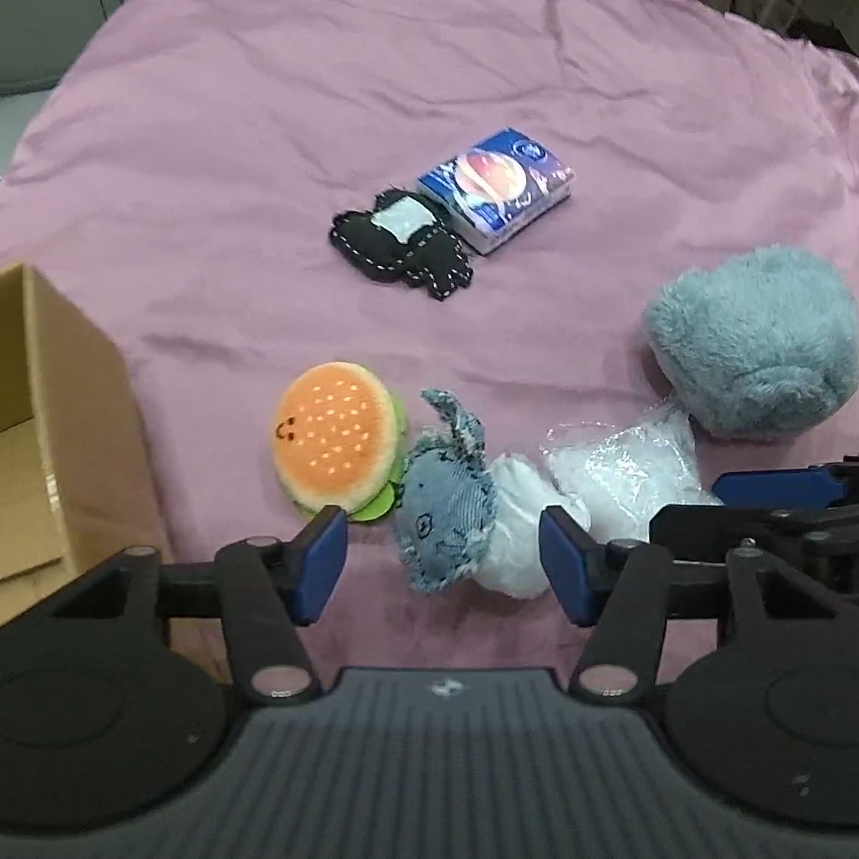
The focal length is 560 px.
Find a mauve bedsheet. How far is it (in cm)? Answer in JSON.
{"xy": [178, 184], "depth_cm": 28.2}
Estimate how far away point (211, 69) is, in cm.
31.9
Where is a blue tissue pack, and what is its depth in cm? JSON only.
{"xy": [507, 180], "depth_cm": 28.0}
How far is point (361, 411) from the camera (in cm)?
20.8
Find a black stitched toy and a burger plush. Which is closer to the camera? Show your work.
Black stitched toy: pixel (395, 241), depth: about 25.5 cm
Burger plush: pixel (336, 423), depth: about 20.5 cm
Comparison: 20.5 < 25.5
Closer to the camera: burger plush
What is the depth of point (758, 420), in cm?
19.7
